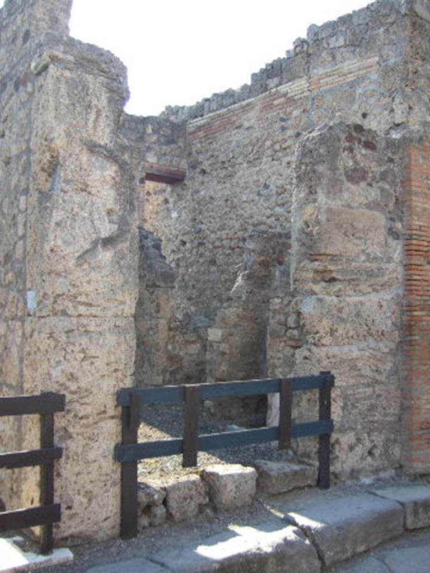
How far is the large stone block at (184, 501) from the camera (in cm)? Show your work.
Opposite edges: (187, 475), (187, 520)
Actual size ≈ 28.8 cm
Size in the image = 520 - 475 = 45 px
Focal length ≈ 610 px
Depth = focal length × actual size / size in the image = 610 × 28.8 / 45 = 390.4 cm
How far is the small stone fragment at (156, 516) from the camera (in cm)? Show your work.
Opposite edges: (157, 505), (157, 526)
Actual size ≈ 13.1 cm
Size in the image = 526 - 505 = 21 px
Depth = focal length × actual size / size in the image = 610 × 13.1 / 21 = 380.5 cm
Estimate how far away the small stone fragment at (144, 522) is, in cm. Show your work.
Opposite edges: (141, 513), (141, 532)
Actual size ≈ 11.4 cm
Size in the image = 532 - 513 = 19 px
Depth = focal length × actual size / size in the image = 610 × 11.4 / 19 = 366.0 cm
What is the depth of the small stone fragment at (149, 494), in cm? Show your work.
Opposite edges: (137, 496), (165, 496)
Actual size ≈ 17.4 cm
Size in the image = 165 - 137 = 28 px
Depth = focal length × actual size / size in the image = 610 × 17.4 / 28 = 379.1 cm
